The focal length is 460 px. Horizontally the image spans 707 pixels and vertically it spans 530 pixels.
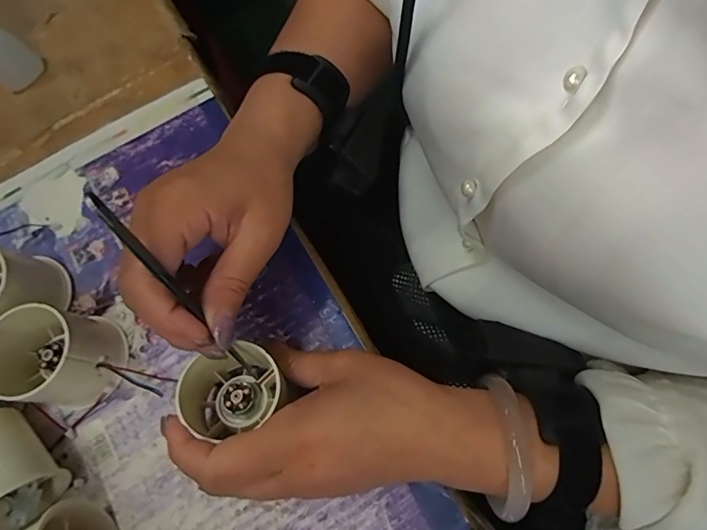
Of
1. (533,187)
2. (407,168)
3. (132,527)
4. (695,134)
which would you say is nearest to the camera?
(695,134)

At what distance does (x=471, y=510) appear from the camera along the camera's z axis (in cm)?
25.1

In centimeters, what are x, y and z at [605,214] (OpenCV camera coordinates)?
(10.3, -2.1, 18.2)

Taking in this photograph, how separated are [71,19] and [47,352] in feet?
0.936

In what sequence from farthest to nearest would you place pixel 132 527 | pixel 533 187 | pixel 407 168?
1. pixel 407 168
2. pixel 132 527
3. pixel 533 187

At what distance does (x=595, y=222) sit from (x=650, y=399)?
0.350 feet

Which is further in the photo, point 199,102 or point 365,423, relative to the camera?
point 199,102

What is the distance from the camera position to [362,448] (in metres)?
0.207

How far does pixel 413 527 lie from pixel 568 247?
0.562 ft

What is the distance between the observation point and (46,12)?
1.303 ft

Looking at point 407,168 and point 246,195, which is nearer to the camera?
point 246,195

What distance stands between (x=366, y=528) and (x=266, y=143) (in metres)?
0.218

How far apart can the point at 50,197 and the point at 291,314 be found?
19.9 cm

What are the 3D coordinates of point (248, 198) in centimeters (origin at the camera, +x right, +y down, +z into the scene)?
(-5.1, -3.2, 22.4)

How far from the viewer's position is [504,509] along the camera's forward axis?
21.7 centimetres

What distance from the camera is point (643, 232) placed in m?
0.171

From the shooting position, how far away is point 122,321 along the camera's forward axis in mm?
302

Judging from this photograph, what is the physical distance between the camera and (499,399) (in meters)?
0.229

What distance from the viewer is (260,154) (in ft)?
0.800

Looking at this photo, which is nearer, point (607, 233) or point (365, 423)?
point (607, 233)

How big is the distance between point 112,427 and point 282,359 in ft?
0.382

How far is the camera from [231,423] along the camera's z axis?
0.250m

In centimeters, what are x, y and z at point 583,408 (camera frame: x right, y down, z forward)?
(11.4, 7.1, 22.1)
